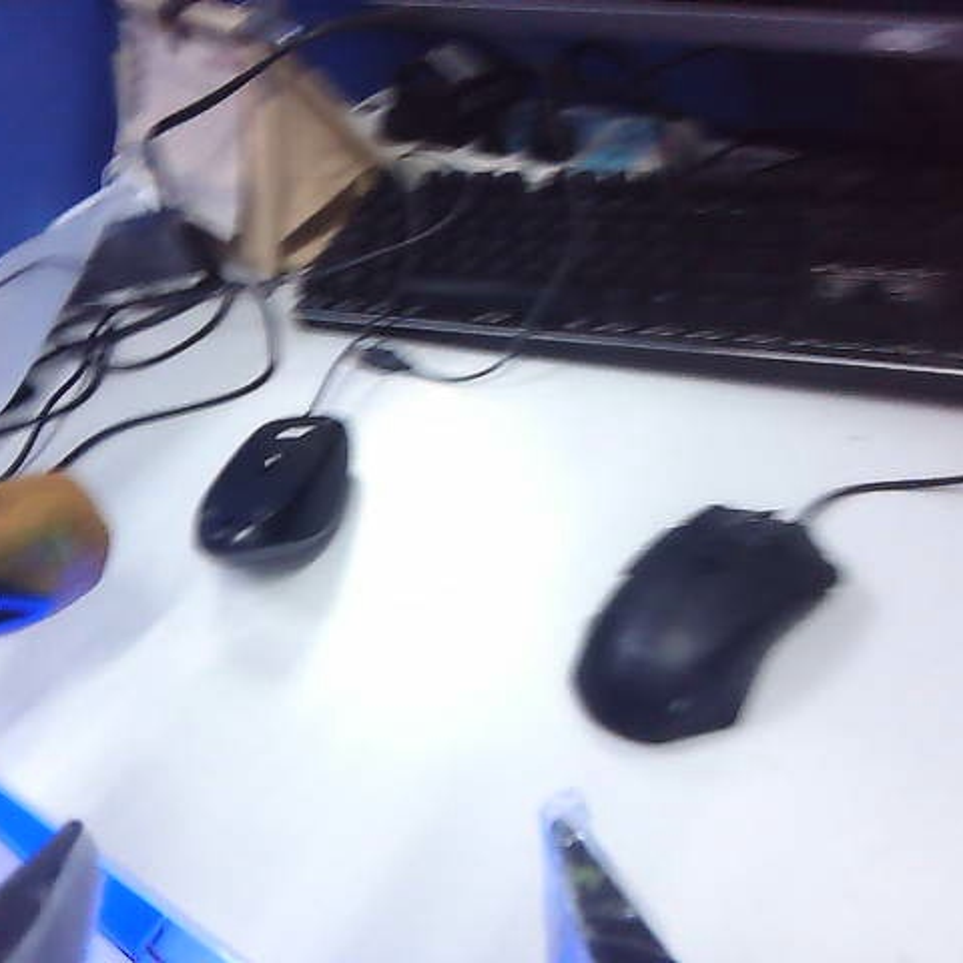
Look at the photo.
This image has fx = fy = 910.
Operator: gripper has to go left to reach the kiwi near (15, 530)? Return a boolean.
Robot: True
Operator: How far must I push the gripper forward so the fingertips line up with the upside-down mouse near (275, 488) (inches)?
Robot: 11.4 in.
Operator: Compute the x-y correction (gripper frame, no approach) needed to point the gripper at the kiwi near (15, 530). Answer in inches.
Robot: Left 5.3 in and down 4.2 in.
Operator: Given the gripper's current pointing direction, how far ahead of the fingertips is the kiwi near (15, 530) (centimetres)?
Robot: 20.6 cm.
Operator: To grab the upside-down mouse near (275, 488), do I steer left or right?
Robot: Left.
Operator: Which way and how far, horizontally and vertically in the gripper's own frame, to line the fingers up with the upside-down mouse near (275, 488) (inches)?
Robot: Left 2.2 in and down 5.5 in.
